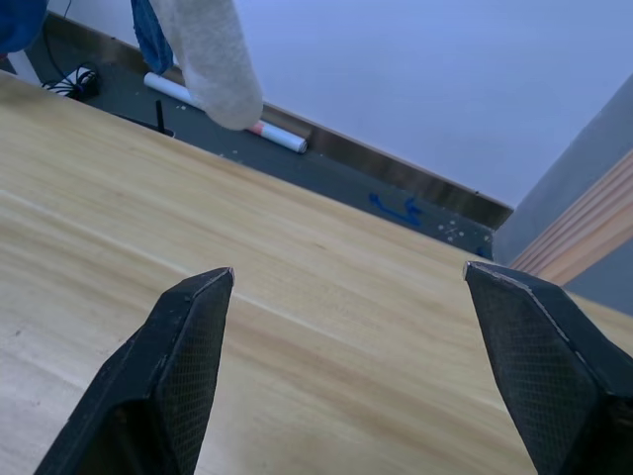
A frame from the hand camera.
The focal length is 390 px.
**Question:** Need depth of the surface at [347, 410] from the camera. Use metres. Number only.
**Answer:** 0.222

**Question:** I want to know how far the surface at [46, 349] is from the camera. Use metres. Number only.
**Answer:** 0.210

**Question:** I'd like the distance from the camera to the surface at [300, 422]. Use metres. Number only.
**Answer:** 0.213

